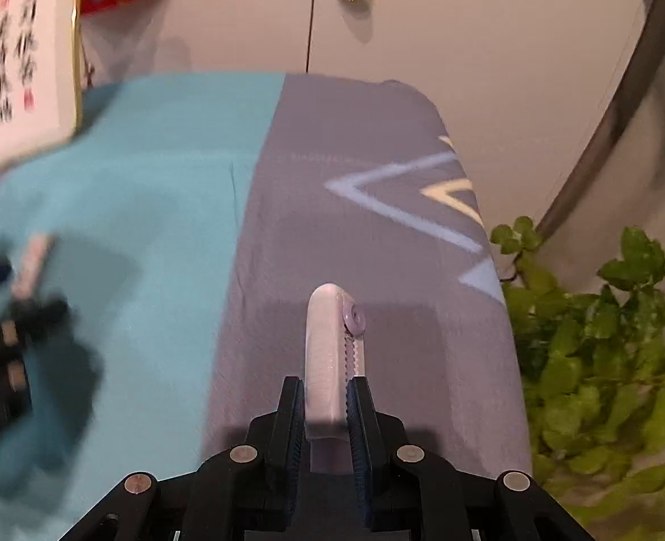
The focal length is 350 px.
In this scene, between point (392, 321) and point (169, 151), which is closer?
point (392, 321)

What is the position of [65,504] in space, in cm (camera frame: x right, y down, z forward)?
(-11.7, 9.9, 9.2)

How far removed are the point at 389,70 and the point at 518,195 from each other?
365mm

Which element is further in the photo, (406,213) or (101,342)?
(406,213)

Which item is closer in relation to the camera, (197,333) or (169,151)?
(197,333)

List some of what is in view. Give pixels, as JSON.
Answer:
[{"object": "leafy green plant", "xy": [640, 334]}]

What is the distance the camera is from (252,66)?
50.2cm

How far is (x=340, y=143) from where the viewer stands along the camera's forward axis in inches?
10.35

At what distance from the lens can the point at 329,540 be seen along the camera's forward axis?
105 millimetres

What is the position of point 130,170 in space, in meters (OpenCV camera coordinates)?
(-0.151, -0.078, 0.225)

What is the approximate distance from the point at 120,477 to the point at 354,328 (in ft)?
0.399

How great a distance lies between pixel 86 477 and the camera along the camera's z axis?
10.3cm

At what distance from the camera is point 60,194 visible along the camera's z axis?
206 mm

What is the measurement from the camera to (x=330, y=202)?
218mm

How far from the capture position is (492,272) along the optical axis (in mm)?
199

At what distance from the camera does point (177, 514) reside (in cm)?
5.7

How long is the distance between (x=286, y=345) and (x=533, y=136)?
61.3cm

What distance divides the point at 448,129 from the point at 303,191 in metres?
0.449
